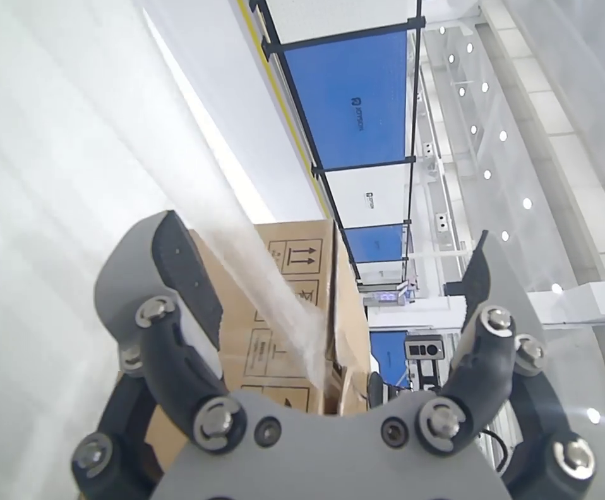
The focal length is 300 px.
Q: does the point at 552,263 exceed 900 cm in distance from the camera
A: no
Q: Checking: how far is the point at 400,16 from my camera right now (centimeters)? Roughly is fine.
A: 183 cm
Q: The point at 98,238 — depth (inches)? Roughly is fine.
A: 9 in
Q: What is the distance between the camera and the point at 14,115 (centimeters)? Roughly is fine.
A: 18 cm
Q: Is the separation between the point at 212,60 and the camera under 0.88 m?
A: no
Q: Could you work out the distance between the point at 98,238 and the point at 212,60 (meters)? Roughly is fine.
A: 1.65 m
